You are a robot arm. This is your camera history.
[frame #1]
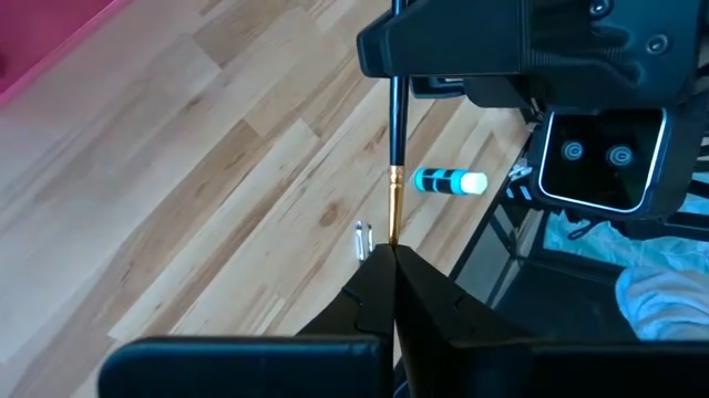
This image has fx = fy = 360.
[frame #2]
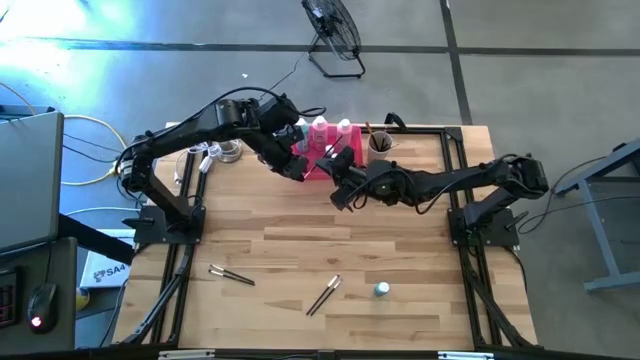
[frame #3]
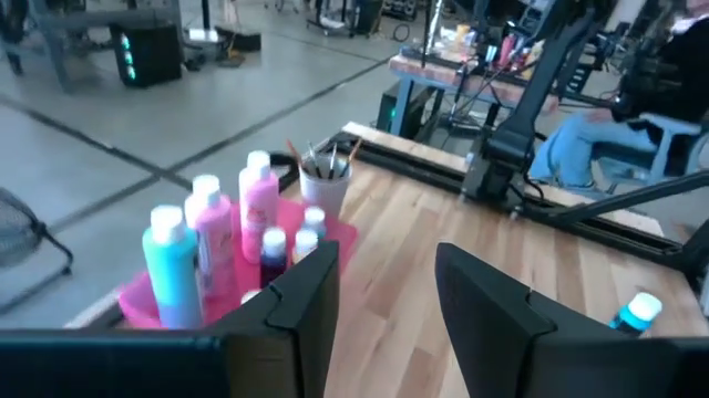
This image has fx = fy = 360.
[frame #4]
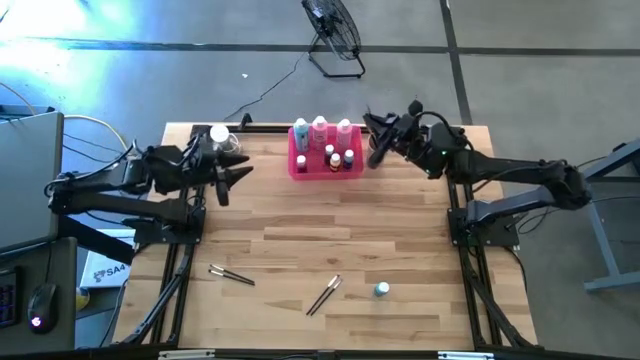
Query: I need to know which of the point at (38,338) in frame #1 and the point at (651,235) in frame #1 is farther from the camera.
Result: It's the point at (651,235) in frame #1.
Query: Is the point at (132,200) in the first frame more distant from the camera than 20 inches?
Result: No
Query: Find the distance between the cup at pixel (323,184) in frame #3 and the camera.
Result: The cup at pixel (323,184) in frame #3 sits about 21.0 inches away.
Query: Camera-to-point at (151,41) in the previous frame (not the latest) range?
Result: The depth is 120.6 inches.
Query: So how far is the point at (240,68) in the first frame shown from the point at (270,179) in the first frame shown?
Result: Looks like 4.5 inches.
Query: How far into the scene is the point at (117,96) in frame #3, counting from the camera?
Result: About 115.5 inches.
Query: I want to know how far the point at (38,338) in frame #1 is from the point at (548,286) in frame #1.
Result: About 93.7 inches apart.
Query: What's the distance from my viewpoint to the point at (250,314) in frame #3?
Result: Depth: 2.5 inches.
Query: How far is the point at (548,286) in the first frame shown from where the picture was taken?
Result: About 84.9 inches from the camera.
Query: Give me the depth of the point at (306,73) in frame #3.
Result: It's 161.6 inches away.
